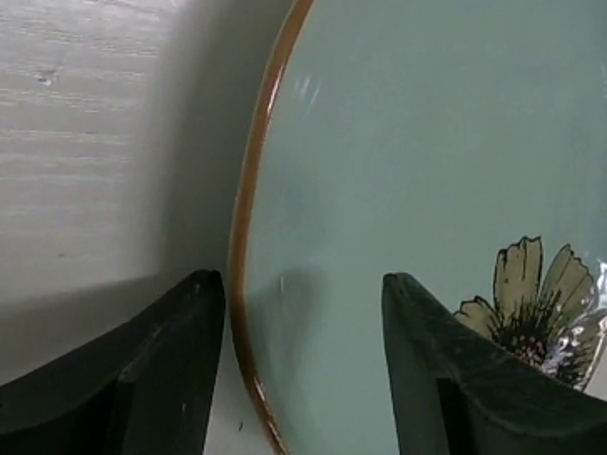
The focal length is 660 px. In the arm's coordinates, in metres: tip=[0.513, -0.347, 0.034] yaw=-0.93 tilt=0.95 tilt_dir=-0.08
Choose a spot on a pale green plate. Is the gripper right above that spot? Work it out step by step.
Pale green plate: at (470, 136)
Where the gripper would land: (294, 281)
Gap right in the picture: about 0.063 m
Gap up in the picture: about 0.028 m
Picture right, in the arm's axes = (cos(yaw), sin(yaw)) = (cos(-0.93), sin(-0.93)) = (0.598, -0.802)
Picture up, in the arm's axes = (-sin(yaw), cos(yaw)) = (0.802, 0.598)
Move = gap right * picture right + gap up * picture up = 0.063 * (0.598, -0.802) + 0.028 * (0.802, 0.598) = (0.060, -0.034) m
New position = tip + move = (0.513, -0.347) + (0.060, -0.034) = (0.573, -0.381) m
Length of the move = sqrt(0.060^2 + (-0.034)^2) = 0.069 m
Lined up (within 0.02 m)? 0.069 >= 0.02, so no
